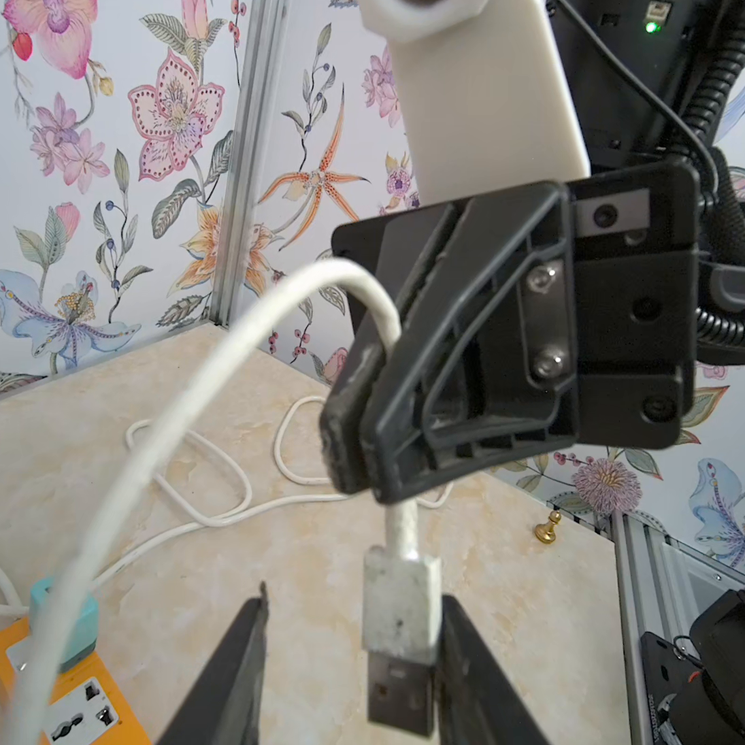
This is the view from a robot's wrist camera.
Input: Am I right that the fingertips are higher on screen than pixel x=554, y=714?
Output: Yes.
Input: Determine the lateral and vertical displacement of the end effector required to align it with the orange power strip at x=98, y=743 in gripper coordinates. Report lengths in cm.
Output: Shift 15.2 cm left and 22.5 cm down.
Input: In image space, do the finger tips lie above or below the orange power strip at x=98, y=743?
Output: The finger tips appear above the orange power strip at x=98, y=743 in the picture.
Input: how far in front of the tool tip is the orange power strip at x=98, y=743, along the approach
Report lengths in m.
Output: Roughly 0.085 m.
